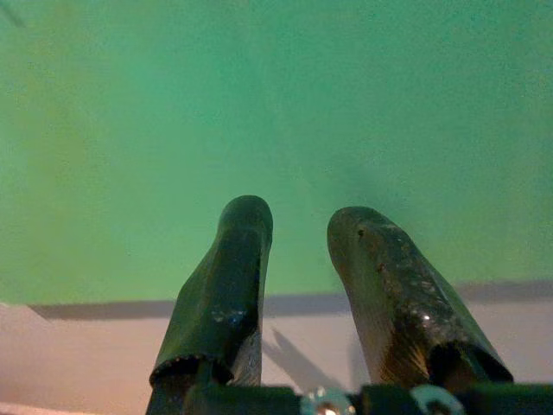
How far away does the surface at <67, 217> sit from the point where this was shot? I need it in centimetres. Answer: 24.3 cm
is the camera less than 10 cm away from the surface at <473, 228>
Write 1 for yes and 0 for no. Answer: 0
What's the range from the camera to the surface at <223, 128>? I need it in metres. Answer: 0.176 m
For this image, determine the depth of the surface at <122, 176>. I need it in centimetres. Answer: 21.0 cm
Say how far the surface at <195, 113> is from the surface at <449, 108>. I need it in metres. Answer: 0.117 m
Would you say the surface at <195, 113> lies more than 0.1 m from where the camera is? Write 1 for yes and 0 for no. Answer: 1
